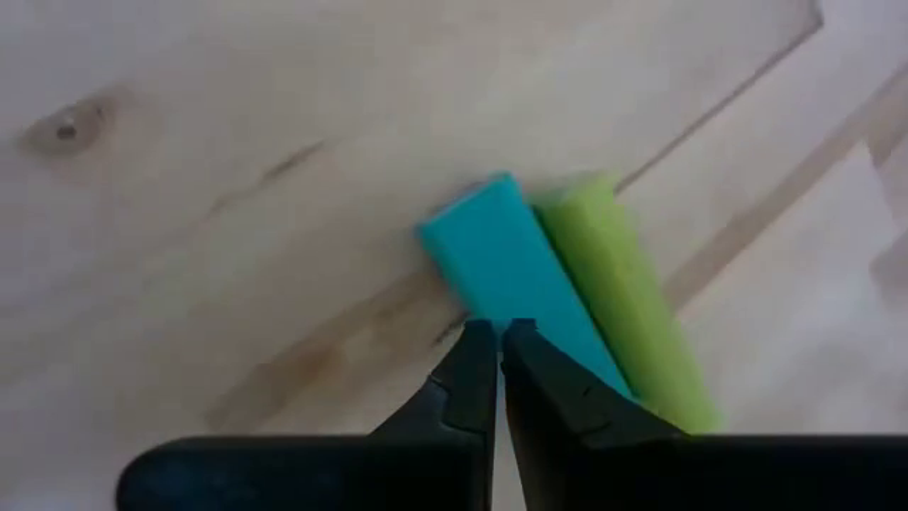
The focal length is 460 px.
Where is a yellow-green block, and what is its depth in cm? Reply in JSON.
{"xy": [590, 233], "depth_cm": 10.5}
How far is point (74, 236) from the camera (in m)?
0.091
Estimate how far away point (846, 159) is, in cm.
16.3
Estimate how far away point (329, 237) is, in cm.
10.8
